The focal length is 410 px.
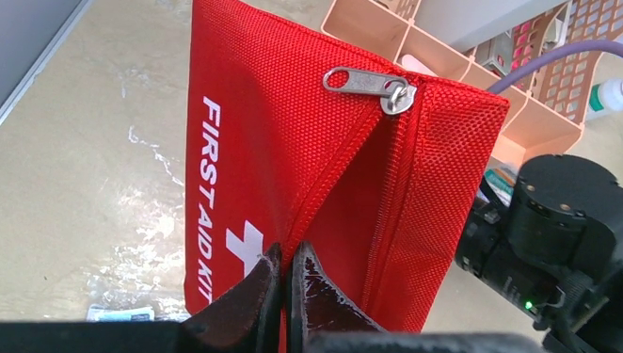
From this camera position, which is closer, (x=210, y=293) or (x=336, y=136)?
(x=336, y=136)

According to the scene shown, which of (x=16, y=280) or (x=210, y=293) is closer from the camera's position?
(x=210, y=293)

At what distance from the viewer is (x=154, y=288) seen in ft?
1.297

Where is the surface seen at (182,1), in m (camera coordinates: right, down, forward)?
(-0.146, -0.198, 0.459)

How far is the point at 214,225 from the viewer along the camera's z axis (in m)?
0.183

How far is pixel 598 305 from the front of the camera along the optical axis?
10.11 inches

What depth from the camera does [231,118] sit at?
15.1cm

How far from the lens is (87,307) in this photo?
378 millimetres

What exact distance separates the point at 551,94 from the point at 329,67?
540mm

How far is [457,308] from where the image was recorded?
47.8 centimetres

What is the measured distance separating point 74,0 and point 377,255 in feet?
1.491

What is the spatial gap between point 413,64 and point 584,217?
11.41 inches

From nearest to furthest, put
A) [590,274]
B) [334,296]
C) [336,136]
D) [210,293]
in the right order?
1. [334,296]
2. [336,136]
3. [210,293]
4. [590,274]

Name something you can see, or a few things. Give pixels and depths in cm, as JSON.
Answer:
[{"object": "red pouch", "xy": [286, 155], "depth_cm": 12.6}]

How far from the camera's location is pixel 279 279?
0.110m

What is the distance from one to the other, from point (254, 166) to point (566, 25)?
1.992 feet

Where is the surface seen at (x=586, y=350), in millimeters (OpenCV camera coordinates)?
(165, 104, 236)

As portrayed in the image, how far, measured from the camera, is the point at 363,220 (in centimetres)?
13.1
